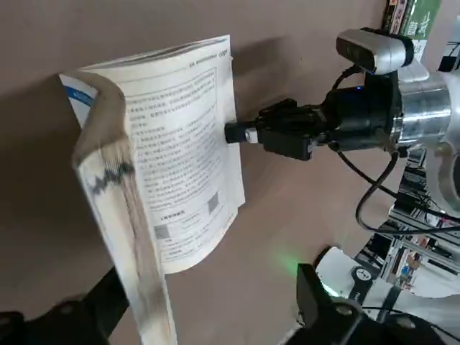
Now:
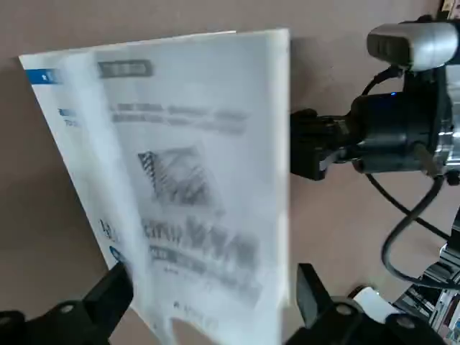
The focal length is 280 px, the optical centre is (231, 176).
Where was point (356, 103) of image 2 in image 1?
[330, 95]
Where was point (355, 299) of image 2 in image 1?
[324, 257]
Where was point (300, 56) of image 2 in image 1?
[279, 52]
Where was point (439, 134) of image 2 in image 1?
[393, 119]
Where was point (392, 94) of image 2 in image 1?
[358, 88]
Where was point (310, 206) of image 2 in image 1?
[288, 180]
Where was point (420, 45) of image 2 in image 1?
[380, 56]
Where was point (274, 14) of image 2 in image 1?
[259, 17]
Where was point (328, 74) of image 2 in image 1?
[302, 65]
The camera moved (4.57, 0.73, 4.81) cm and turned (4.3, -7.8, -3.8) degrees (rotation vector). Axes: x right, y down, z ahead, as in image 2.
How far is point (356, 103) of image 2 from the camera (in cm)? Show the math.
In image 1: (330, 95)
Lens distortion: small
Corrected for the turn = (330, 95) rotated by (-4.3, 7.8, 3.8) degrees = (378, 121)
Shift in x = 378 - 356 = 22 px
Pixels from centre = 378 - 231 = 147 px
Depth = (focal length * move right - pixels from centre * move ahead) / shift = (280 * 4.57 - 147 * 4.81) / 22 = (1279.6 - 707.07) / 22 = 572.53 / 22 = 26.0 cm
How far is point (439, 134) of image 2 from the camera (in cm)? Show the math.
In image 1: (393, 119)
Lens distortion: small
Corrected for the turn = (393, 119) rotated by (-4.3, 7.8, 3.8) degrees = (449, 149)
Shift in y = 149 - 134 = 15 px
Pixels from centre = 149 - 176 = -27 px
Depth = (focal length * move down - pixels from centre * move ahead) / shift = (280 * 0.73 - (-27) * 4.81) / 15 = (204.4 - (-129.87)) / 15 = 334.27 / 15 = 22.3 cm
